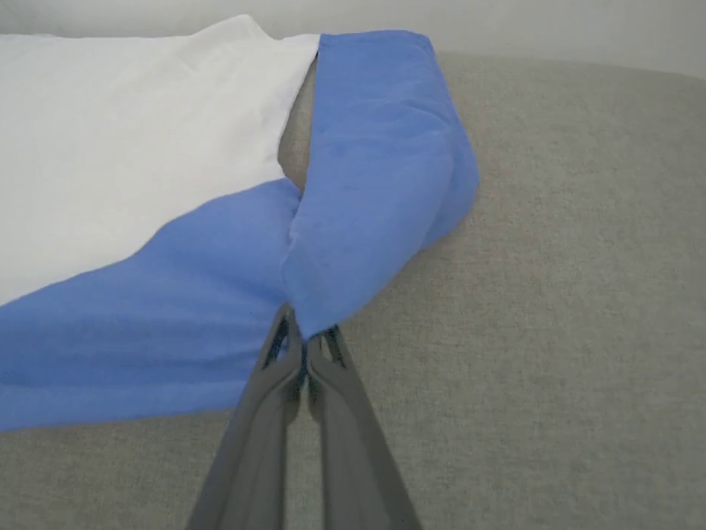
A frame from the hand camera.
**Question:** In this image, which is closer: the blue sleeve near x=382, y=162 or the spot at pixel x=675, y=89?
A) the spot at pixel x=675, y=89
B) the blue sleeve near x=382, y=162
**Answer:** B) the blue sleeve near x=382, y=162

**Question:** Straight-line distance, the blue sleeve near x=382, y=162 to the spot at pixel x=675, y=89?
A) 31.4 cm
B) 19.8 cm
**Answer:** A) 31.4 cm

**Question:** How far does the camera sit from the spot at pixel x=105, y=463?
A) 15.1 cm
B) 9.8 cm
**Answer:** A) 15.1 cm

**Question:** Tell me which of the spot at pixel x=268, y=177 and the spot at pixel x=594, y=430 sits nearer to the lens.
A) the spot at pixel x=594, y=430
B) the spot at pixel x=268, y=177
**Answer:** A) the spot at pixel x=594, y=430

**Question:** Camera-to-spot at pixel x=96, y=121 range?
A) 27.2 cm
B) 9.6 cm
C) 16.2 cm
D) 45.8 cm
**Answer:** A) 27.2 cm

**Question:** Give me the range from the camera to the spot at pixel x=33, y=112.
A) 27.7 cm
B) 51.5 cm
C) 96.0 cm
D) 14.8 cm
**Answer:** A) 27.7 cm

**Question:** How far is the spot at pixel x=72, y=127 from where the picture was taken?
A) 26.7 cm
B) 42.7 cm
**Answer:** A) 26.7 cm

